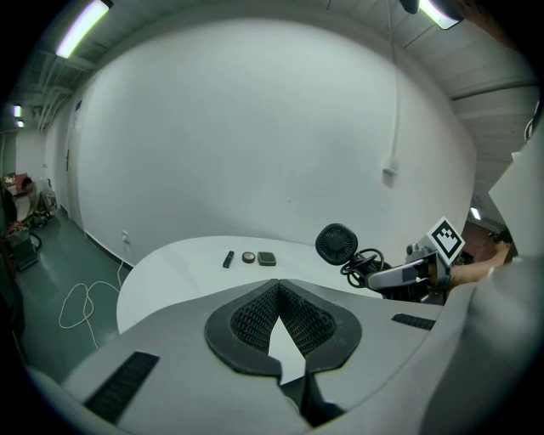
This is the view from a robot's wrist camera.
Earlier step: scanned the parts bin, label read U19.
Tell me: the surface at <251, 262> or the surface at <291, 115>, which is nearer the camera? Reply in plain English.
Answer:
The surface at <251, 262> is closest.
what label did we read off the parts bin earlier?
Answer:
U19
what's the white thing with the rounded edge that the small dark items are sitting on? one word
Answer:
table
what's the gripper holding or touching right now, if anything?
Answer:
nothing, it's empty
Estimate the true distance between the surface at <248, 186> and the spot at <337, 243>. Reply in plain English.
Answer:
Somewhere around 0.511 m.
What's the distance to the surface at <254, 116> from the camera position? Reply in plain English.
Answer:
Roughly 0.521 m from the viewpoint.
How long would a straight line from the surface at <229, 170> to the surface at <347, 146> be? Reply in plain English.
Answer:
Just about 0.609 m.
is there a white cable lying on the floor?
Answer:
yes, left of the table
